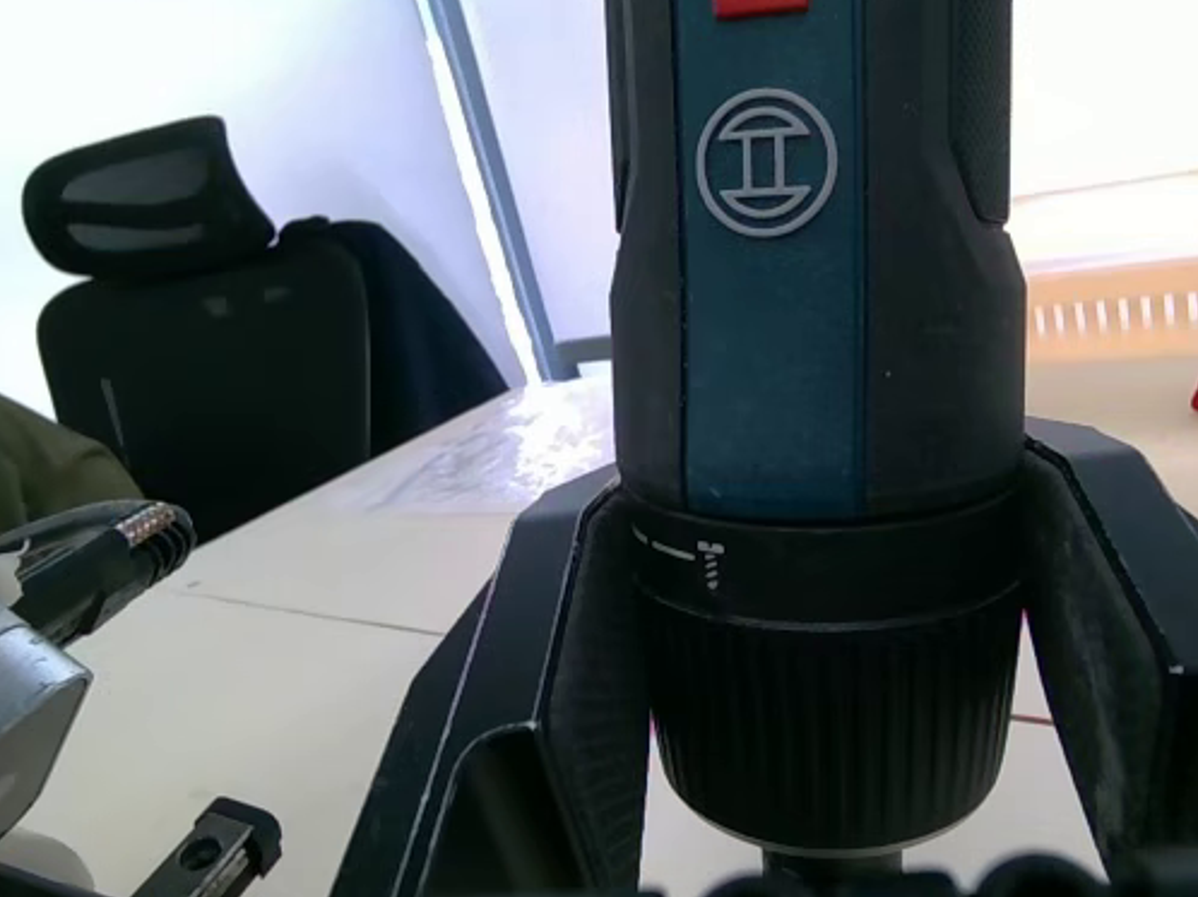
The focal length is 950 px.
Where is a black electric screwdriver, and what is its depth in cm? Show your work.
Location: (819, 304)
Opposite edges: (615, 364), (1024, 355)
Size in the image = √((1024 - 615)² + (364 - 355)²) = 409 px
Actual size ≈ 3.5 cm
Depth = focal length × actual size / size in the image = 950 × 3.5 / 409 = 8.1 cm
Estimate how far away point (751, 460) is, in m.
0.077
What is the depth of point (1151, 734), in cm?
6.2
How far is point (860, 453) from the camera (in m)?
0.076
